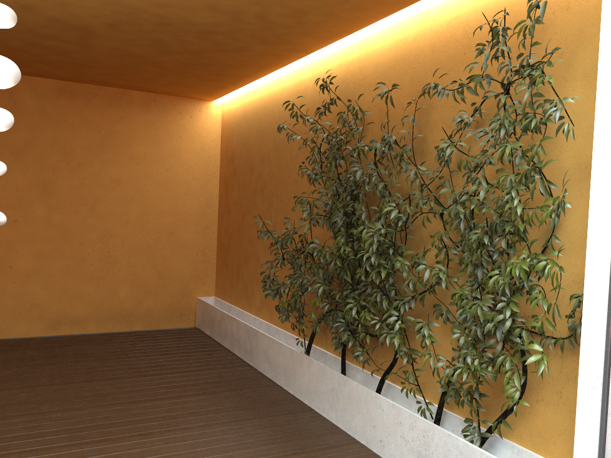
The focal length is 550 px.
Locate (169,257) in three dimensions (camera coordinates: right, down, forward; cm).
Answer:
(-176, 37, 715)

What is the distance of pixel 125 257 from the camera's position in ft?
22.6

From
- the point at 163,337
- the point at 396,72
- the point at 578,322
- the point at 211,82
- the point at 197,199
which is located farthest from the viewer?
the point at 197,199

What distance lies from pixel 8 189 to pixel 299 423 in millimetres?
4373

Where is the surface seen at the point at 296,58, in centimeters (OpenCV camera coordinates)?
(-8, -156, 510)

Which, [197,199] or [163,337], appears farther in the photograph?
[197,199]

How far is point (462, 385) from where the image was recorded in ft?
9.98

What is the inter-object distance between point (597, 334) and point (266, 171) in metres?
4.19

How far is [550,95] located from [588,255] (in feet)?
3.07

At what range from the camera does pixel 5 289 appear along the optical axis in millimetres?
6292

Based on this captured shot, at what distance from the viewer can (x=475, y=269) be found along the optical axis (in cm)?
302

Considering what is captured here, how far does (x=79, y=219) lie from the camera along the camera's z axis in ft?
21.7

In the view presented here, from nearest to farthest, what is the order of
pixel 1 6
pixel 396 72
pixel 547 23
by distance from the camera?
pixel 1 6, pixel 547 23, pixel 396 72

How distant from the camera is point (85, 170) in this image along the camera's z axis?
6.62 meters

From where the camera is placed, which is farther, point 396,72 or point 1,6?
point 396,72

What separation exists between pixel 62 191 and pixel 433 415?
5.01 metres

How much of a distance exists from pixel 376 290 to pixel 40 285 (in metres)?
4.61

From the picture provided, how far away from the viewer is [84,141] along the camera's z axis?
660 cm

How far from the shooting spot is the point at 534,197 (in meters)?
2.92

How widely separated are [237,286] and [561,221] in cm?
453

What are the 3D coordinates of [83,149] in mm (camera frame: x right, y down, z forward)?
(-2645, -950, 6607)

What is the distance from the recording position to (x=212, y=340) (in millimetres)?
6612

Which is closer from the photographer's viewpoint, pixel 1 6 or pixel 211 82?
pixel 1 6
